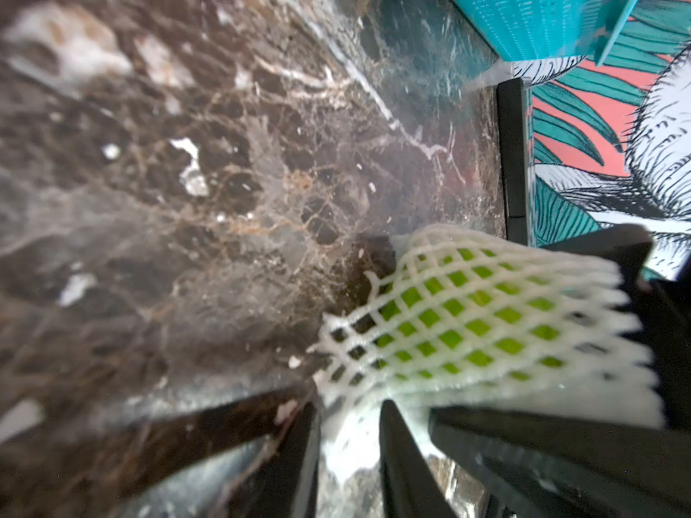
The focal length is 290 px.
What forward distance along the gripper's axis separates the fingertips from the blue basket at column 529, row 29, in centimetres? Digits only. 25.9
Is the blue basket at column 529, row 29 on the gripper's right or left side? right
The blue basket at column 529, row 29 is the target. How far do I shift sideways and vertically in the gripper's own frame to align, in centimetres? right 16.6, then up 13.8
